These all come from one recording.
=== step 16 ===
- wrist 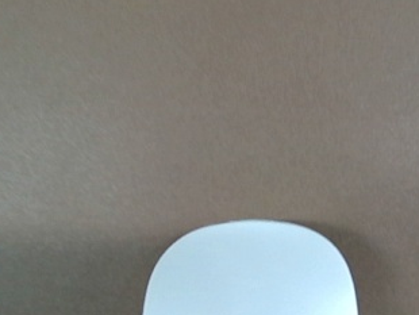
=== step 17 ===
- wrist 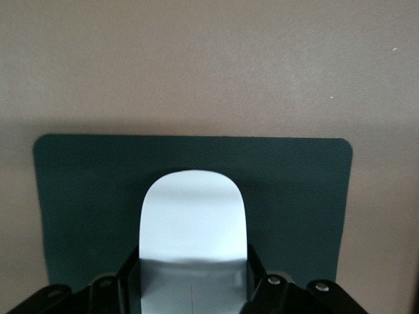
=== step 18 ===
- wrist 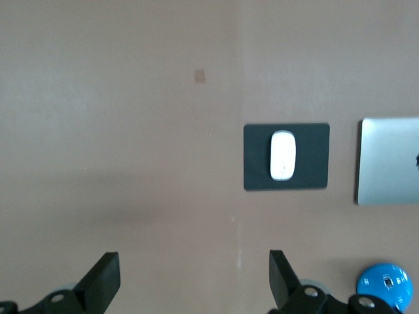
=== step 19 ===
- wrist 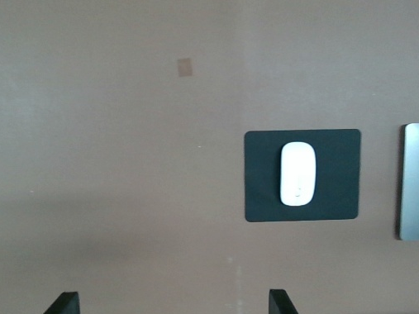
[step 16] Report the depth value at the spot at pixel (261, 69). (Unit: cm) 15.3 centimetres
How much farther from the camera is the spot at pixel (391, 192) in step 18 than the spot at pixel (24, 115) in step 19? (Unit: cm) 8.8 centimetres
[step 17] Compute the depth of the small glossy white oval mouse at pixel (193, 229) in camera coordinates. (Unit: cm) 13.9 centimetres
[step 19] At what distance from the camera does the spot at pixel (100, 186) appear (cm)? 55.5 centimetres
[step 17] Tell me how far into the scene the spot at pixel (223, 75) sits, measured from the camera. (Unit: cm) 15.2 centimetres
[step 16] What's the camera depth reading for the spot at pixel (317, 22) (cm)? 15.0 centimetres
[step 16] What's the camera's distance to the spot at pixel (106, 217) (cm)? 16.0 centimetres
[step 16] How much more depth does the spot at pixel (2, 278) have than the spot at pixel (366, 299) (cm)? 2.2 centimetres
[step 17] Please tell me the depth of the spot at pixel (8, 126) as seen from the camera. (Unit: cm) 14.8 centimetres
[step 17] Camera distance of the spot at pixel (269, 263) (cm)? 18.3 centimetres
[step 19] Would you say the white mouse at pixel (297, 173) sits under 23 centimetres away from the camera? No
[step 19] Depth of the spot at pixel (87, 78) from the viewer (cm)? 53.8 centimetres
